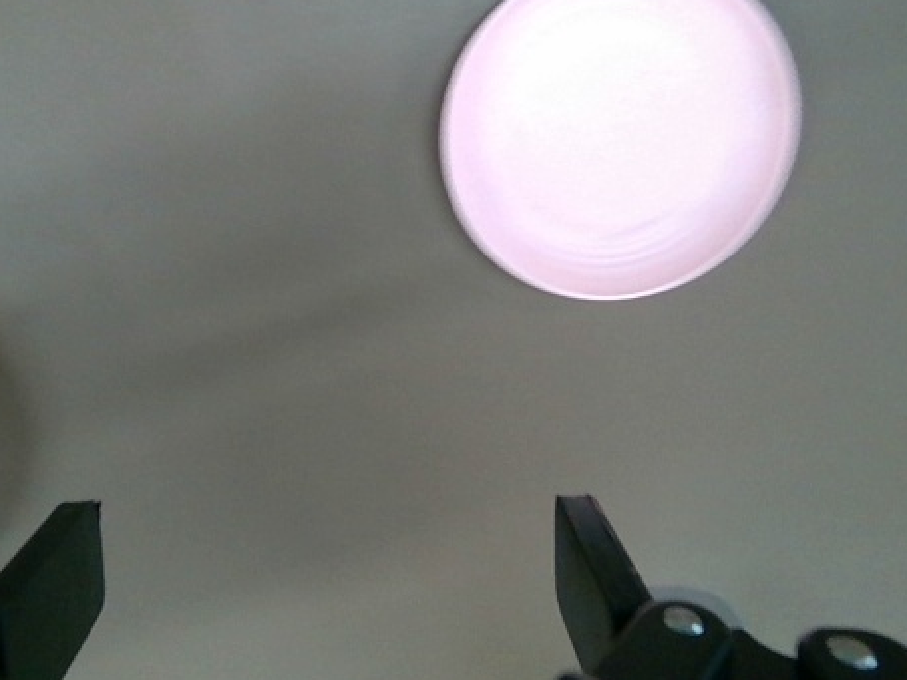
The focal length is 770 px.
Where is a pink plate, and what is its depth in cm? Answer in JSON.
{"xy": [621, 110], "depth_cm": 44.6}
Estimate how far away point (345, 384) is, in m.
0.500
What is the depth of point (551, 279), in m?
0.460
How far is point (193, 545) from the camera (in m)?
0.534
